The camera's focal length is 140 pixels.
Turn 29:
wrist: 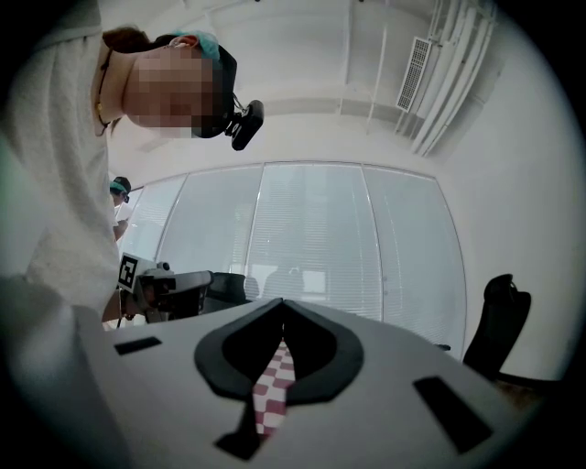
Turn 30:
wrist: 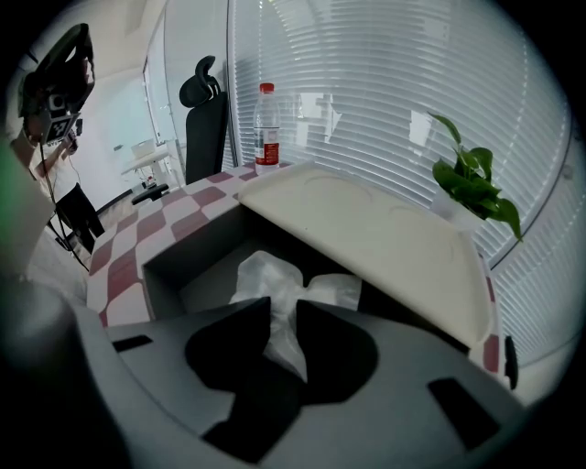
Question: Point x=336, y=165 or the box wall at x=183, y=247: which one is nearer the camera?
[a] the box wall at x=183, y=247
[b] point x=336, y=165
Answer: a

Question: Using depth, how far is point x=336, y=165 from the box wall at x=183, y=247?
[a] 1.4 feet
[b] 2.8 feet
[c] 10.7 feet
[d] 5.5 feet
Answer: a

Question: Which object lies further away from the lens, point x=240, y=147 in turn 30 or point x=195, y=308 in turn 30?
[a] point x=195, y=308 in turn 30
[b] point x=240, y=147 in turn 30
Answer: b

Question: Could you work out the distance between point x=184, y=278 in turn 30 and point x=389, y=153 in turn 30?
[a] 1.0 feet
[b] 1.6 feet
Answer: b

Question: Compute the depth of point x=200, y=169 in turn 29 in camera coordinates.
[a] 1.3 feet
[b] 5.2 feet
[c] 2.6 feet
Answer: b

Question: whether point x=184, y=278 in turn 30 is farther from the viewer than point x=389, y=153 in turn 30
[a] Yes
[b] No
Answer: b

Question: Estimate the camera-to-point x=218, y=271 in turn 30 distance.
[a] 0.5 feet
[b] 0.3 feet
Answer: a

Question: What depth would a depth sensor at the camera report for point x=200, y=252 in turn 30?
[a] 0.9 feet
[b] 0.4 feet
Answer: b

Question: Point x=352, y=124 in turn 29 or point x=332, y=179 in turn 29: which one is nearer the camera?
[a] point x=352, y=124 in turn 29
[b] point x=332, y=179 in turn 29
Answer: b

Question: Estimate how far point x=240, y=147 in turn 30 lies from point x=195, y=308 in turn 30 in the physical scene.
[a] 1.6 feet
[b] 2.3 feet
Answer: b

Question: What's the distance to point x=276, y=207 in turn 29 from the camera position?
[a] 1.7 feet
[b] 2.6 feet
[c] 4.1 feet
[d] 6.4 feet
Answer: c

